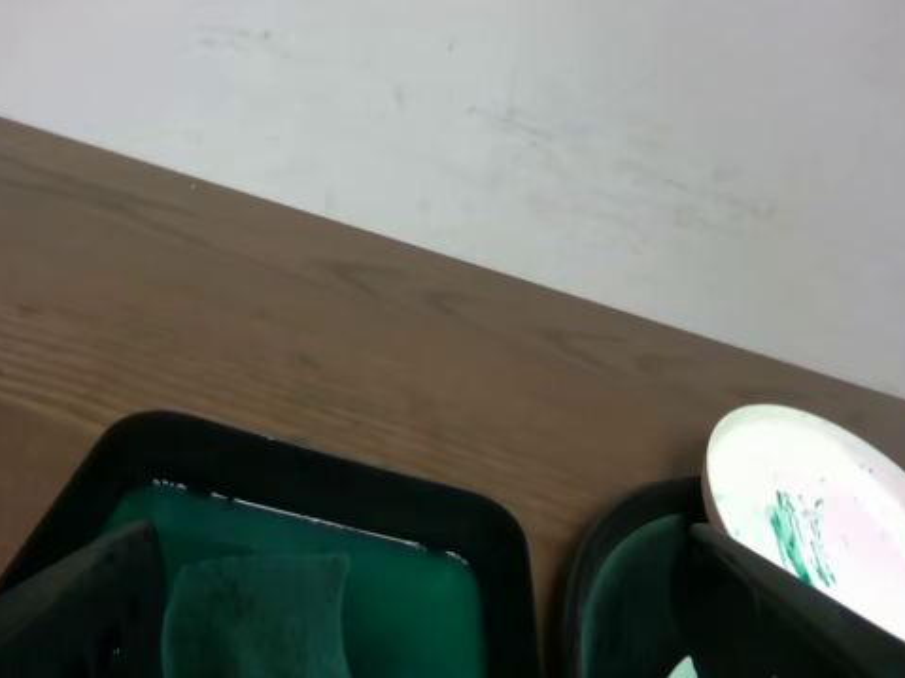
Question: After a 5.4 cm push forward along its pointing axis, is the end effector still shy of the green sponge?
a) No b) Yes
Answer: b) Yes

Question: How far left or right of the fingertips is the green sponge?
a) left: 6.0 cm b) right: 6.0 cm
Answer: a) left: 6.0 cm

